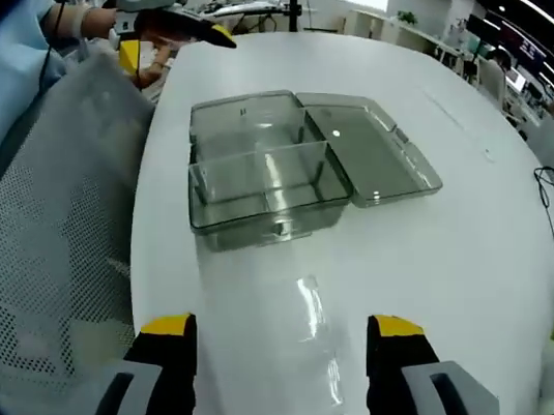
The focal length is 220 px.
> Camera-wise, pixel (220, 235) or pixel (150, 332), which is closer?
pixel (150, 332)
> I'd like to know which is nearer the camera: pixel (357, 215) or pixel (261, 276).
pixel (261, 276)
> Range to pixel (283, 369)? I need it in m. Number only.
0.122
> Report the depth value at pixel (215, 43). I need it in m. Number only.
0.229
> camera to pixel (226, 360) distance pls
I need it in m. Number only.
0.125
